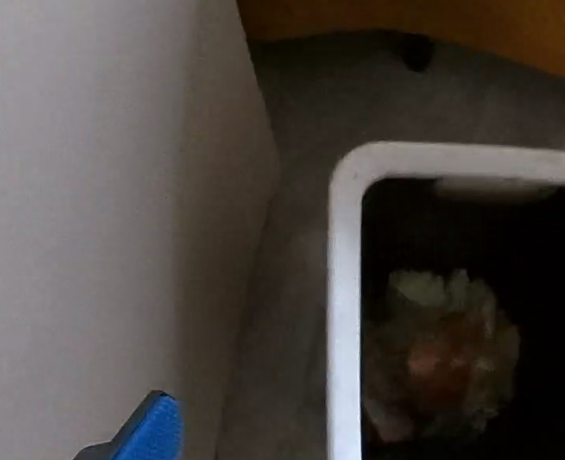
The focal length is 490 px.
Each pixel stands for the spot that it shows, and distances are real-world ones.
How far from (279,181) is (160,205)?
1.112ft

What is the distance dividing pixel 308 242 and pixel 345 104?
18.9 centimetres

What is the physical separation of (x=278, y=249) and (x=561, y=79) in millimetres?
459

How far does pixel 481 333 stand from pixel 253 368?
241mm

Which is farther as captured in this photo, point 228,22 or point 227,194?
point 227,194

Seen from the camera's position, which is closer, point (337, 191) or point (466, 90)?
point (337, 191)

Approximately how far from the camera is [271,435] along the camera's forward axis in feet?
1.595

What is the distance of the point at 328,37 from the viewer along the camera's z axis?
0.640 metres

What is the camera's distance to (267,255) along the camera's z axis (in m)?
0.547

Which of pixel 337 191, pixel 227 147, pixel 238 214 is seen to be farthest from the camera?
pixel 238 214

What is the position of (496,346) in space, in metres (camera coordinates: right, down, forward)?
(0.189, 0.103, 0.393)

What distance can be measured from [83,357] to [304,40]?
56.3 cm

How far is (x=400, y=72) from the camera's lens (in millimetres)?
611

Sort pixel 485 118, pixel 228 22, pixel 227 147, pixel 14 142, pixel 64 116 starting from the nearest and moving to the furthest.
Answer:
pixel 14 142
pixel 64 116
pixel 228 22
pixel 227 147
pixel 485 118

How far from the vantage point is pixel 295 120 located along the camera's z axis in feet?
1.981

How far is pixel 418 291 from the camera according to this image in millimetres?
407

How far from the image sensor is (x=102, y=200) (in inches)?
7.47

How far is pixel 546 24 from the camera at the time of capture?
363 millimetres

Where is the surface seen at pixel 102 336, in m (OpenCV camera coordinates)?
(-0.083, 0.046, 0.207)

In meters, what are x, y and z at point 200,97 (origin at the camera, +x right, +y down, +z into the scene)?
(-0.048, -0.075, 0.266)

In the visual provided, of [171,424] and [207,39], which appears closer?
[171,424]

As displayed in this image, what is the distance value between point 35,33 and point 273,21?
393 millimetres

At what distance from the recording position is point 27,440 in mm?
151
